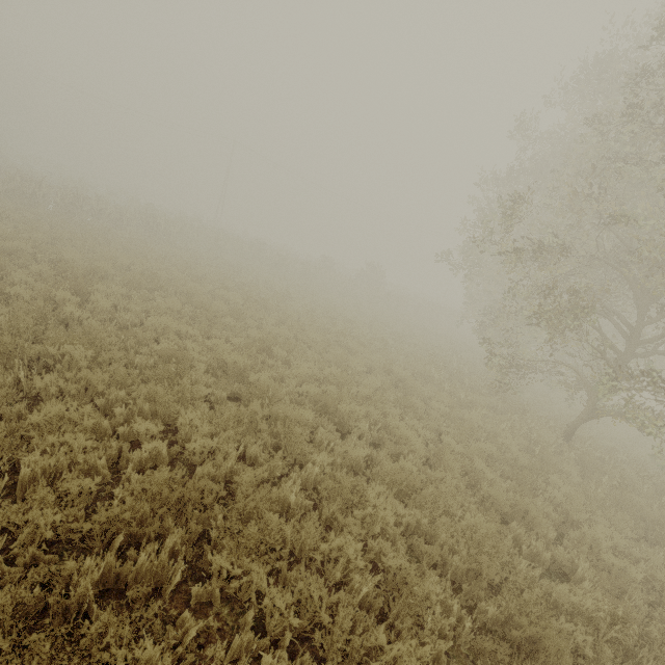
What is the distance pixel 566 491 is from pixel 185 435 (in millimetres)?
8295

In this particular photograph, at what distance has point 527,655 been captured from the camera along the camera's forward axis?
4.05 m

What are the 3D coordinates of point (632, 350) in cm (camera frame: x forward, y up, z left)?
(991, -54, -893)

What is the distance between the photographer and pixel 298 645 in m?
3.06

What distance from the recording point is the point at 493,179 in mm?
20359

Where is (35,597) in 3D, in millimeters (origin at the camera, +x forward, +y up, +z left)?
(2764, -2207, 2466)

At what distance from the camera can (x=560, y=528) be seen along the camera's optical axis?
6.72 meters

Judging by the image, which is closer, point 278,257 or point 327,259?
point 278,257

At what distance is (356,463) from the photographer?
634cm

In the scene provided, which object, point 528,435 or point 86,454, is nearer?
point 86,454

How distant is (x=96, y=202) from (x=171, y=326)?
18570 mm

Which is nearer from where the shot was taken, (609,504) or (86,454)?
(86,454)

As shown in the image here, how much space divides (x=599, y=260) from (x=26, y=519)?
13.9m

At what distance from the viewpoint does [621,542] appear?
623cm

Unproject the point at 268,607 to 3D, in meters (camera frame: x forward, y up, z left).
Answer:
(3.23, -2.67, 0.62)

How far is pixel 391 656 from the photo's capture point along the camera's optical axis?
9.75ft

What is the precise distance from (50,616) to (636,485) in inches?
477

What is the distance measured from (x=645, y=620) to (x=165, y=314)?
11640 millimetres

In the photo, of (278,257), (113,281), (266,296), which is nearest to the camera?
(113,281)

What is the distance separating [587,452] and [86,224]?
22.9 metres

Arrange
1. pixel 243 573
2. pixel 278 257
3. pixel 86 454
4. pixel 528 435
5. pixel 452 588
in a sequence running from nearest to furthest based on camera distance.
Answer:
1. pixel 243 573
2. pixel 86 454
3. pixel 452 588
4. pixel 528 435
5. pixel 278 257
